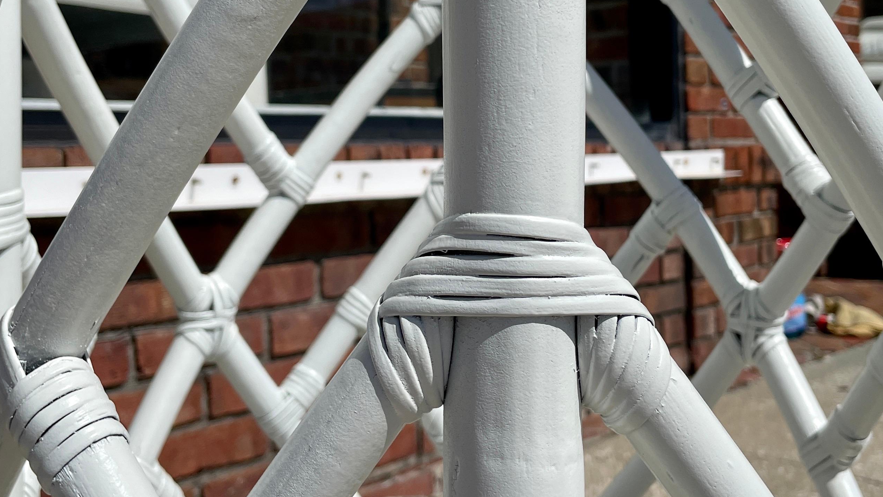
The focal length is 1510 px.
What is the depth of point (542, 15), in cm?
92.0
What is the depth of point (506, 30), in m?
0.918
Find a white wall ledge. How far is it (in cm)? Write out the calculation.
Pixel: (331, 184)
Edges: (28, 195), (724, 168)
Size in pixels = √((724 - 28)² + (195 - 168)²) = 697 px
Actual size ≈ 127.5 cm
Distance from the camera = focal length · actual size / size in pixels = 1510 · 127.5 / 697 = 276.2 cm
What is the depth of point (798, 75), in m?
0.975
